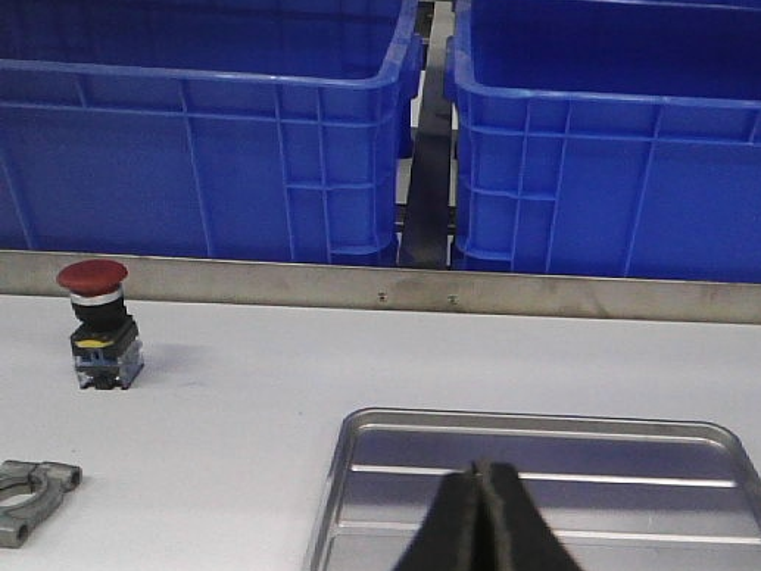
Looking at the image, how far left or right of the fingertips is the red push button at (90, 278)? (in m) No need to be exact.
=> That's 0.23 meters left.
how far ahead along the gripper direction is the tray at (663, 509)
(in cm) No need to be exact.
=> Still 23 centimeters.
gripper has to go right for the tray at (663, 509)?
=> Yes.
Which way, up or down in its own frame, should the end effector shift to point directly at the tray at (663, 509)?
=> The gripper should go down.
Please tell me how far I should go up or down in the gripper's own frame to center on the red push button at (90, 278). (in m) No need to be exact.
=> Move 0.06 meters down.
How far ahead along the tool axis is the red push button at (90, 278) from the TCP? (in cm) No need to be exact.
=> 32 centimeters from the fingertips.
